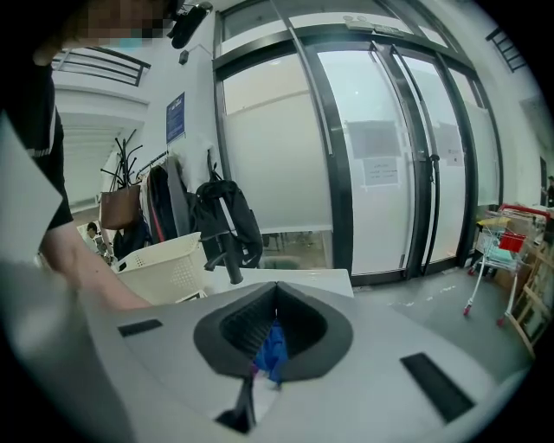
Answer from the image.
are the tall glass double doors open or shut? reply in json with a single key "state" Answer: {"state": "shut"}
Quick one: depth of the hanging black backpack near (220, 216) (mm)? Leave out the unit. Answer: 687
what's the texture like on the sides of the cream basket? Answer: perforated with lots of small holes
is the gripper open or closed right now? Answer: the gripper looks open, with a gap between its jaws.
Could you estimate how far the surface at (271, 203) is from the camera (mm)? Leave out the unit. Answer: 1193
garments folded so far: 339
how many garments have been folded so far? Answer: 339 garments
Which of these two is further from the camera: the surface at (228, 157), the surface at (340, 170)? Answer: surface at (228, 157)
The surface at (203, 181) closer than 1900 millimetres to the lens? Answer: yes
